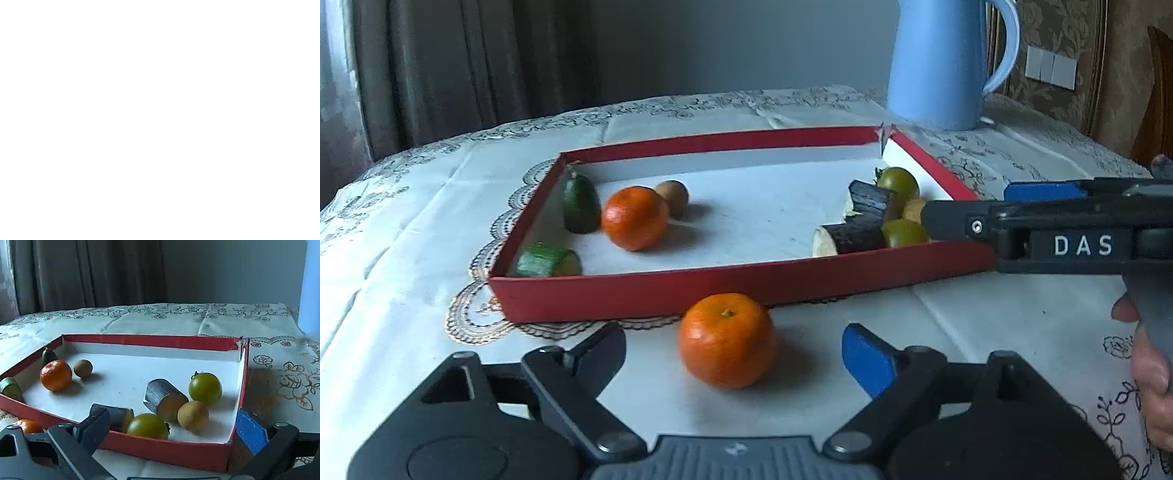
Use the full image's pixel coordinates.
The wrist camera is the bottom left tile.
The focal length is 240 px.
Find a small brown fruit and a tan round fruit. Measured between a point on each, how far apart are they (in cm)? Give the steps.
Small brown fruit: at (82, 368), depth: about 31.5 cm
Tan round fruit: at (193, 417), depth: about 21.0 cm
Gap in the image plane: about 14.8 cm
Depth gap = 31.5 - 21.0 = 10.5 cm
Total distance = sqrt(gap in the image plane^2 + depth gap^2) = sqrt(14.8^2 + 10.5^2) = 18.1 cm
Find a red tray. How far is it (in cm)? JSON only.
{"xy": [143, 447], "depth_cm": 18.0}
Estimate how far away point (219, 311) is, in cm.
57.8
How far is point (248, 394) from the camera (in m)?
0.269
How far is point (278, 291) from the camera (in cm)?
106.6
